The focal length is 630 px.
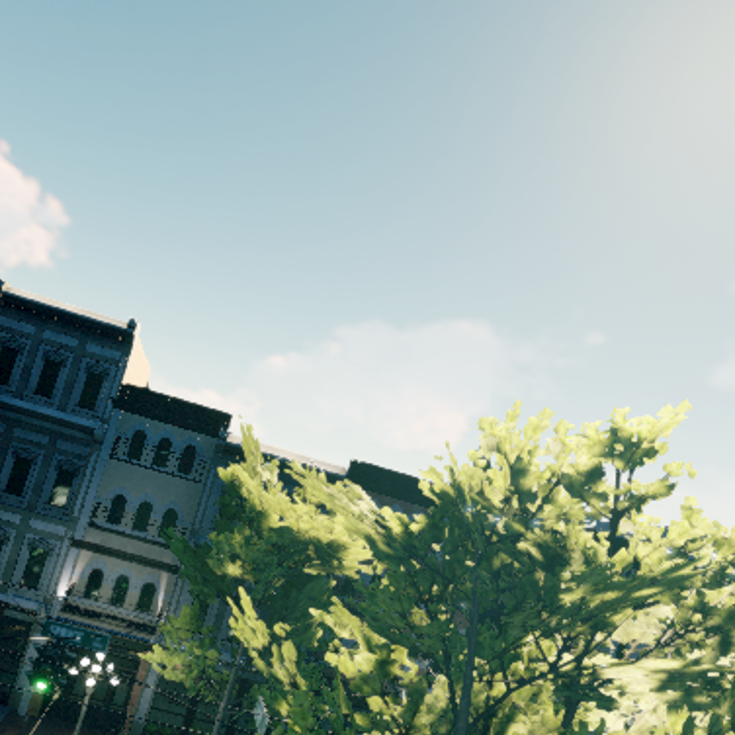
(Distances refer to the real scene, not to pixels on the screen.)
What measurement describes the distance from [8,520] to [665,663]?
20721 mm

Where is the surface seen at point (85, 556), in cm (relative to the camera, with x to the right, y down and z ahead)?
(-1030, 693, 2085)

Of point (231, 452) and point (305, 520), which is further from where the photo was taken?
point (231, 452)

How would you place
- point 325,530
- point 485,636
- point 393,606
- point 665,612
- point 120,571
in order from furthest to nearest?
point 120,571
point 325,530
point 665,612
point 485,636
point 393,606

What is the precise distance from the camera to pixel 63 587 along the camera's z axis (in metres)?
20.3

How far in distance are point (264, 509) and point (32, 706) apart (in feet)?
38.8

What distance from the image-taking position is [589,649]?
7.46 metres

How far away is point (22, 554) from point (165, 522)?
17.0 feet

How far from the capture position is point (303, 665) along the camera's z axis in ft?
58.1

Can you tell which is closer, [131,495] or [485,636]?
[485,636]

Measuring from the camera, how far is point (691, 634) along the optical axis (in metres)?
7.97

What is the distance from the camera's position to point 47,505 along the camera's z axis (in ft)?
68.9

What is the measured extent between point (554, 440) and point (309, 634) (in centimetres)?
1278

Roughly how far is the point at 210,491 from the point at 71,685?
8.44 meters

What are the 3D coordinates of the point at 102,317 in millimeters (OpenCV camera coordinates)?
(-10000, -1776, 22592)

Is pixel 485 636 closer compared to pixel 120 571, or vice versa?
pixel 485 636

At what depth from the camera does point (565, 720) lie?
753cm

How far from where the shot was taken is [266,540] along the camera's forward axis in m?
16.1

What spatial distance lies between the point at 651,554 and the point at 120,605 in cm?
1963

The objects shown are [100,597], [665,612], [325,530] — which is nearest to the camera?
[665,612]

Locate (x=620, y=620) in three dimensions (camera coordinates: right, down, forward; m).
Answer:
(2.85, 2.97, 7.41)

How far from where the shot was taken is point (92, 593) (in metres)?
20.8

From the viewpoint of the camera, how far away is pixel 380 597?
257 inches
